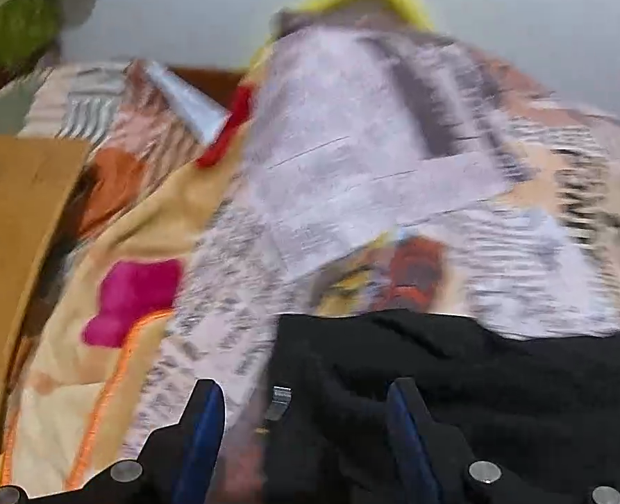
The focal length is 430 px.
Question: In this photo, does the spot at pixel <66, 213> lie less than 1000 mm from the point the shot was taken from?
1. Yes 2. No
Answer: 1

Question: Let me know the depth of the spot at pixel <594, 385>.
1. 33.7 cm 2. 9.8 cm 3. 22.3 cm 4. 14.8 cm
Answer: 3

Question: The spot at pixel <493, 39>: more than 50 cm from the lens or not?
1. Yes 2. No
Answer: 1

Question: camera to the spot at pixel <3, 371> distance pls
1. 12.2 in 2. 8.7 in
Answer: 1

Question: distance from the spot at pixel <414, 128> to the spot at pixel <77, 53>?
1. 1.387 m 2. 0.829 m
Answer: 1

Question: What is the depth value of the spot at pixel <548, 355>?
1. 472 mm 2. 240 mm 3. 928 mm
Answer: 2

